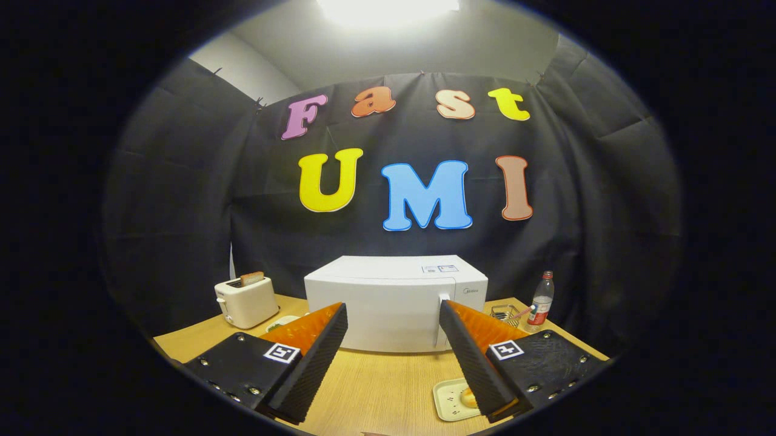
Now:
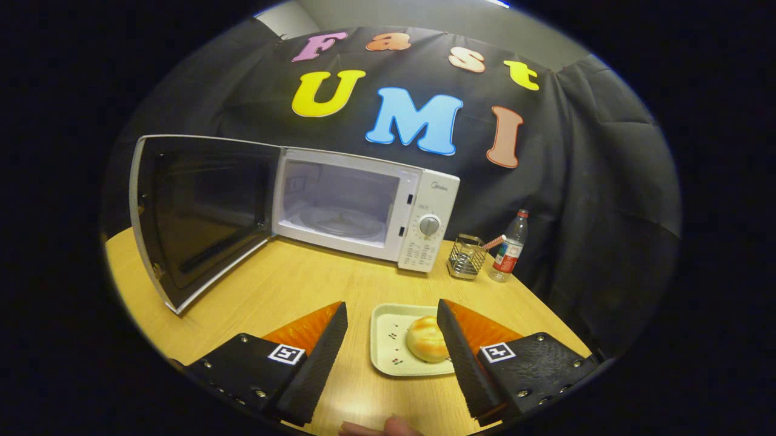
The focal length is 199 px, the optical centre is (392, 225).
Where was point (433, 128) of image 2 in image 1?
[446, 203]
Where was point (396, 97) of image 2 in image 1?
[401, 175]
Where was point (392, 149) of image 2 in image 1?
[412, 235]
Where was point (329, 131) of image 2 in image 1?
[346, 224]
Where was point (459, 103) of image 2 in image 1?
[464, 166]
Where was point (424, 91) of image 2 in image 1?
[426, 161]
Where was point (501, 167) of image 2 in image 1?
[518, 221]
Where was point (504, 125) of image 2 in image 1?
[511, 176]
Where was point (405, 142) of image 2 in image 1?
[422, 224]
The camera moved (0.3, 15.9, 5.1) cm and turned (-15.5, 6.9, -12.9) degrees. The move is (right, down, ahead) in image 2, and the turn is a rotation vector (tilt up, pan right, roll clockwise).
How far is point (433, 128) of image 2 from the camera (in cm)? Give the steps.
Same point in image 1: (446, 203)
Lens distortion: too large to triangulate
Estimated depth ≈ 64.1 cm
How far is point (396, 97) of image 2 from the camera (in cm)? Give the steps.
Same point in image 1: (401, 175)
Lens distortion: too large to triangulate
Estimated depth ≈ 61.8 cm
